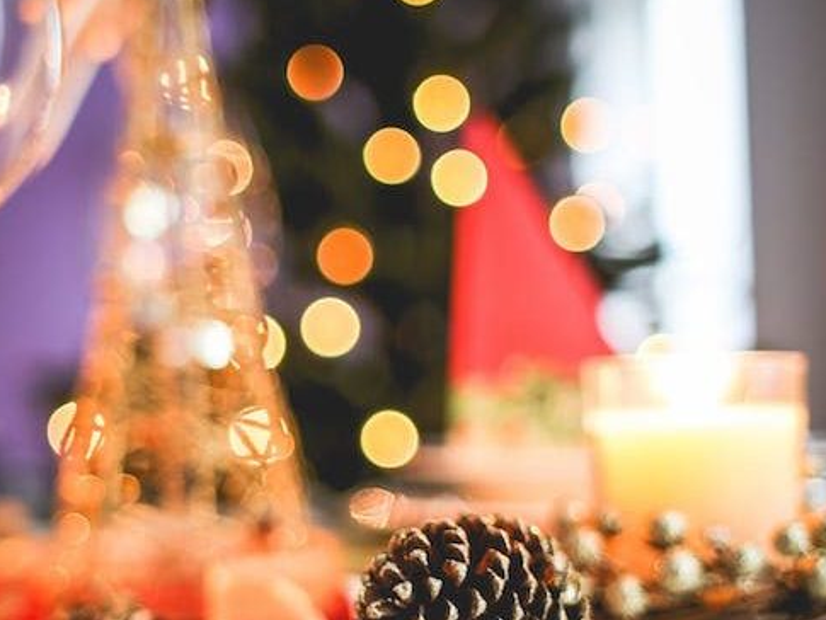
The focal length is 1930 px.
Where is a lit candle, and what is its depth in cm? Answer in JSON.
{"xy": [699, 438], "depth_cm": 60.0}
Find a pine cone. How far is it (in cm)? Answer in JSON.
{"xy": [477, 617], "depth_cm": 48.6}
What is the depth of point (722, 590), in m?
0.568
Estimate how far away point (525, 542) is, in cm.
50.1
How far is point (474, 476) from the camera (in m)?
0.847
